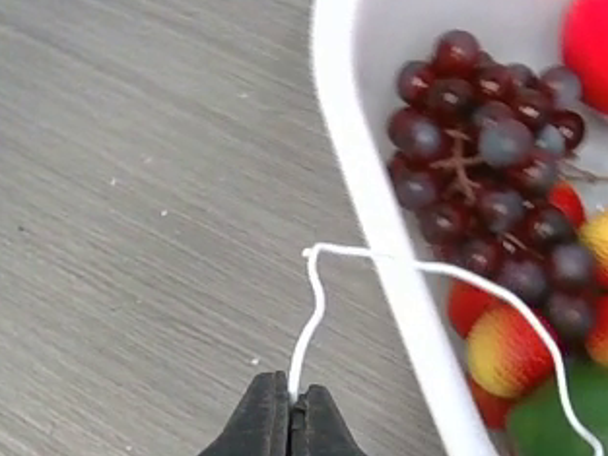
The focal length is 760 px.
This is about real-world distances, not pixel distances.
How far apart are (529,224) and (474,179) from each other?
0.031 m

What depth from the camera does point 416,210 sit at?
0.329 meters

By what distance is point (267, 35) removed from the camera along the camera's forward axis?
436 millimetres

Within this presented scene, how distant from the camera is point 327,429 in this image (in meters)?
0.112

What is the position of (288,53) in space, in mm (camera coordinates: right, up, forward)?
(-9, 95, 431)

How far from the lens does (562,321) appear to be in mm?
305

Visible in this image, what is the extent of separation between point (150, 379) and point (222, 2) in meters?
0.215

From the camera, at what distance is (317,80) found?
0.264 meters

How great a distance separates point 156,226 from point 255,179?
0.192 feet

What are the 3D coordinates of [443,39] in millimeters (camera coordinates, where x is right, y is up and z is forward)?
(60, 80, 337)

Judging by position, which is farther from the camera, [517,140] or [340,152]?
[517,140]

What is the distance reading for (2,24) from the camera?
0.456 metres

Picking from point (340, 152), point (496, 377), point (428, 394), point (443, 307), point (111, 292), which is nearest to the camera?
point (428, 394)

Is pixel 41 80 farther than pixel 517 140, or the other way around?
pixel 41 80

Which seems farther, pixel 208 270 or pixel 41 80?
pixel 41 80

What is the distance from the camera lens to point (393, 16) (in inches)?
12.41

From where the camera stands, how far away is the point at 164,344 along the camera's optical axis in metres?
0.390

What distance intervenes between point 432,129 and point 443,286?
0.225 ft

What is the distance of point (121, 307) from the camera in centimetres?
39.8

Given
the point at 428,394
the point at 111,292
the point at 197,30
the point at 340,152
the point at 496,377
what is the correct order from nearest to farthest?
the point at 428,394, the point at 340,152, the point at 496,377, the point at 111,292, the point at 197,30

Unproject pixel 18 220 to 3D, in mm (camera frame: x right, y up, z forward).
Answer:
(-157, 4, 419)

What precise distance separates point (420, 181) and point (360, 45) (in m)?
0.067

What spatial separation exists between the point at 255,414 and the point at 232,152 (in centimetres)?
30.7
